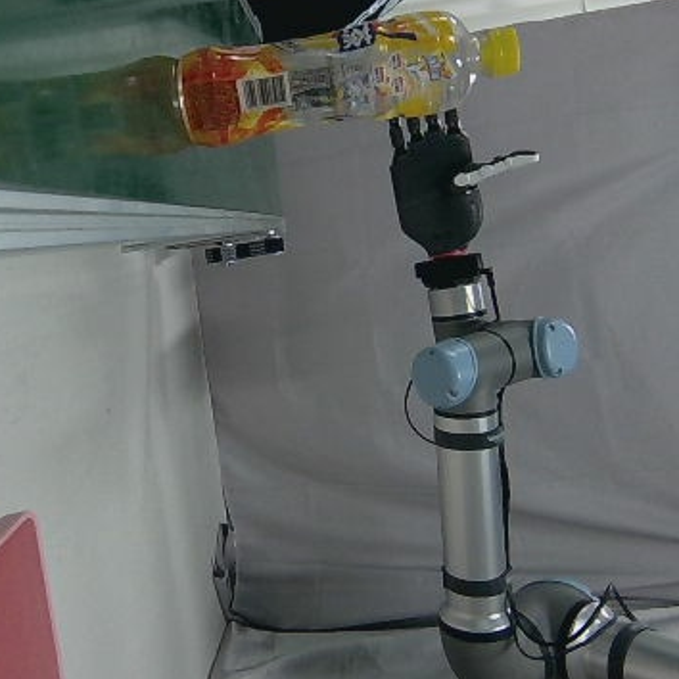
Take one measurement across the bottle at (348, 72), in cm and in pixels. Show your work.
Real span ≈ 5.7 cm
Endpoints: (343, 31), (355, 115)
Span in the image = √((355 − 343)² + (115 − 31)²) = 85 px
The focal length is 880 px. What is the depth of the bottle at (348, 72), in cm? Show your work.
Depth = focal length × real span / span in the image = 880 × 5.7 / 85 = 59.0 cm
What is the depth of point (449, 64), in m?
0.63
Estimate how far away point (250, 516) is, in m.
1.62
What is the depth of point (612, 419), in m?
1.50
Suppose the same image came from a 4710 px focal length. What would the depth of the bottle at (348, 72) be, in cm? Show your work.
Depth = focal length × real span / span in the image = 4710 × 5.7 / 85 = 315.8 cm
